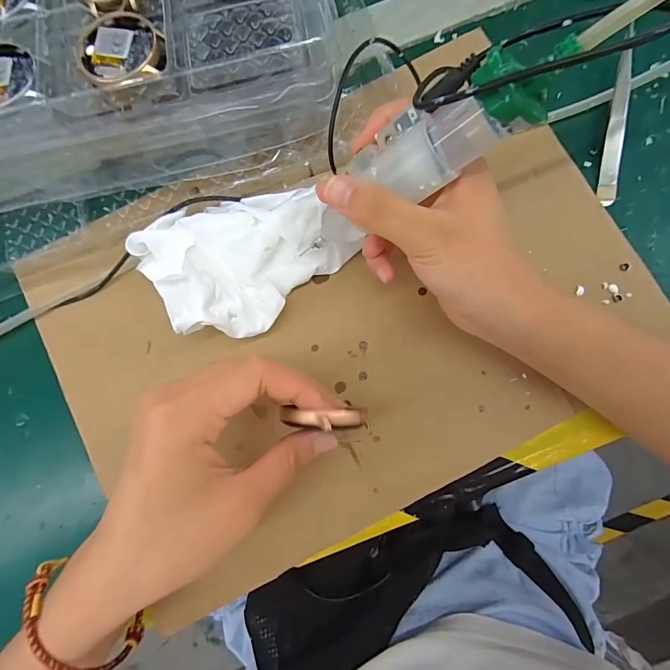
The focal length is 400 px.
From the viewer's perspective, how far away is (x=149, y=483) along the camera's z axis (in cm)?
15.0

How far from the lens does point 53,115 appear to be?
8.55 inches

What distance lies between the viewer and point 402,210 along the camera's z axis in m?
0.179

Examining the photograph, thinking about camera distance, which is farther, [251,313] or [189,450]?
[251,313]

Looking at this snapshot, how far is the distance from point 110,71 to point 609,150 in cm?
30.8

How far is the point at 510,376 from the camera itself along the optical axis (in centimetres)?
24.7

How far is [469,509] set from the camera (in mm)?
382

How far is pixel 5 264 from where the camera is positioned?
27.2 cm

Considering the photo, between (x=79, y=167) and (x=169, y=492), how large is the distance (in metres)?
0.210

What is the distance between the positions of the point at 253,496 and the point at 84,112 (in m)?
0.222

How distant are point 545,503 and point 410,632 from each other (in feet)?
0.630

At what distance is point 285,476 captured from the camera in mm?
179

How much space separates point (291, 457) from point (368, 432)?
0.077 metres

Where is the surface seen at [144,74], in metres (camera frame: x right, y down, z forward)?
(-0.101, -0.138, 0.209)

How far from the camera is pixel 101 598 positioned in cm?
15.4

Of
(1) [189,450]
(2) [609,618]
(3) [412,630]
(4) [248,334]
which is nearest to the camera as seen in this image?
(1) [189,450]

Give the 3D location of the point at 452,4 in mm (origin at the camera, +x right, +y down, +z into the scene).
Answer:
(85, -240, 288)

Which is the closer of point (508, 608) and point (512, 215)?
point (512, 215)

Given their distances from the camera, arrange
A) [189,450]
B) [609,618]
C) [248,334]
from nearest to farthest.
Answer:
[189,450]
[248,334]
[609,618]

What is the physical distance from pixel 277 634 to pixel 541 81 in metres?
0.427

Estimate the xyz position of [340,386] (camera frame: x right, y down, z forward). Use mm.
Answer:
(4, 33, 252)

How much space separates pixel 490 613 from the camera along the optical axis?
327 millimetres

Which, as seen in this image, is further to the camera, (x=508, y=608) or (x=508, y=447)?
(x=508, y=608)
